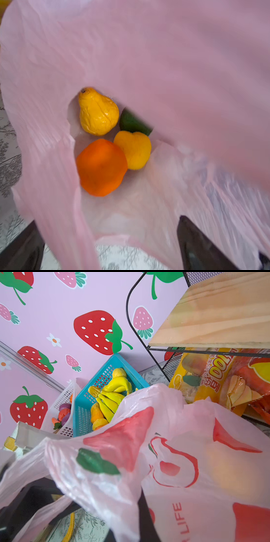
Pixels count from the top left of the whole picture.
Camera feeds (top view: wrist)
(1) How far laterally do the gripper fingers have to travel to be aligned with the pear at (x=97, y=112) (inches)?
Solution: 0.8 inches left
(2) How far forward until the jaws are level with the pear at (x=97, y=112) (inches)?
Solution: approximately 6.4 inches
